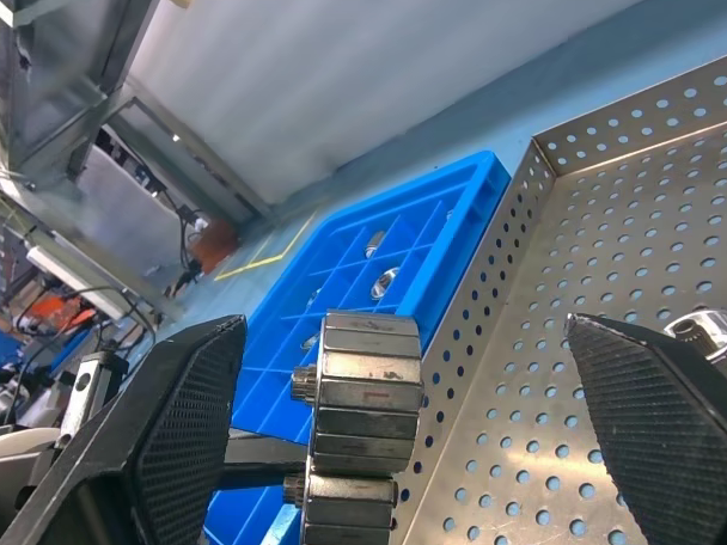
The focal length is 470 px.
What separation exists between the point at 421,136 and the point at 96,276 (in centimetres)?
94.9

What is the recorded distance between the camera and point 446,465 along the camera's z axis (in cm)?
26.1

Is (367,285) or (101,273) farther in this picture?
(101,273)

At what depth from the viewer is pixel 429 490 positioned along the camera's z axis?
0.843 feet

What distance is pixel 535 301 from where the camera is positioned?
0.309 m

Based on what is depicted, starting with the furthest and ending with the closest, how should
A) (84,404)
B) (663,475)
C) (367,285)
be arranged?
(367,285) > (84,404) > (663,475)

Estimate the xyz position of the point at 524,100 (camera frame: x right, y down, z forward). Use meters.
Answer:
(0.182, -0.194, 0.536)

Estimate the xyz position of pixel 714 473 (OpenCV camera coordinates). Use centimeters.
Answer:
(4.6, 2.7, 6.3)

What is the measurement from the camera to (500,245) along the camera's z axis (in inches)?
13.12

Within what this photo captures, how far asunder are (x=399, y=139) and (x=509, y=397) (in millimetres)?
622

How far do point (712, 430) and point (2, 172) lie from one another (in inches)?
49.47

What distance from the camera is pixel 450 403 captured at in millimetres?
281

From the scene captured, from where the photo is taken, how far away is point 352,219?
0.520 meters

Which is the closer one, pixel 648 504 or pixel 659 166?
pixel 648 504

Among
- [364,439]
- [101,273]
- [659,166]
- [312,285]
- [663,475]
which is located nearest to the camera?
[663,475]

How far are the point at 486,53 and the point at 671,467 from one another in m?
0.652

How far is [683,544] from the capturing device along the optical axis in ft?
0.222

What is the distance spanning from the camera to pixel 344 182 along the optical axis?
871 millimetres

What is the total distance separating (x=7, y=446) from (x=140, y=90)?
1.089m

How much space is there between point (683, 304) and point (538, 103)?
339 millimetres

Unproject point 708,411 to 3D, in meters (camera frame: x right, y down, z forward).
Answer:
(0.047, 0.019, 0.064)

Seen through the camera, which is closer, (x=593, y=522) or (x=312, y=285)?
(x=593, y=522)

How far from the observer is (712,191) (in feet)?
0.890
